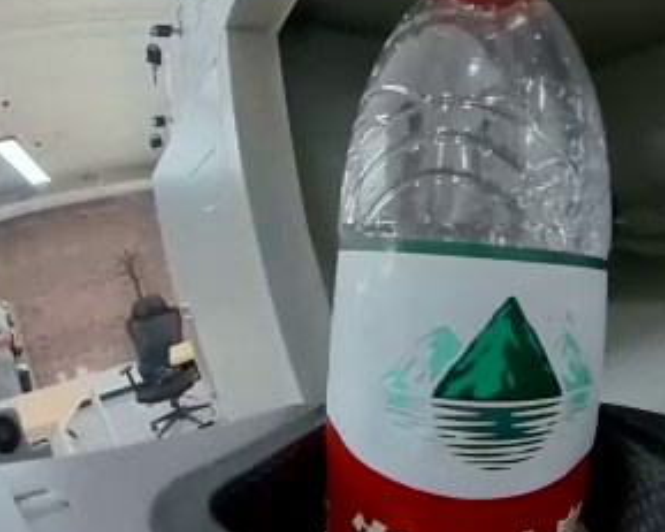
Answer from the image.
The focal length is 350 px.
Question: Camera-to-spot at pixel [585, 132] range (millimetres)? Answer in JSON.
Answer: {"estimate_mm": 61}

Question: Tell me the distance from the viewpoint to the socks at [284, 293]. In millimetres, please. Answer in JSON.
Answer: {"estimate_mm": null}

Question: If I drew a straight line from the red-and-white label at [468, 323] to the spot at pixel [502, 206], how long would it be (millimetres)? Answer in JSON.
Answer: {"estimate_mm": 24}

Question: How much farther from the camera is the spot at pixel [155, 229] than the spot at pixel [268, 346] (millimetres)? Answer in JSON.
Answer: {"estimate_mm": 3954}

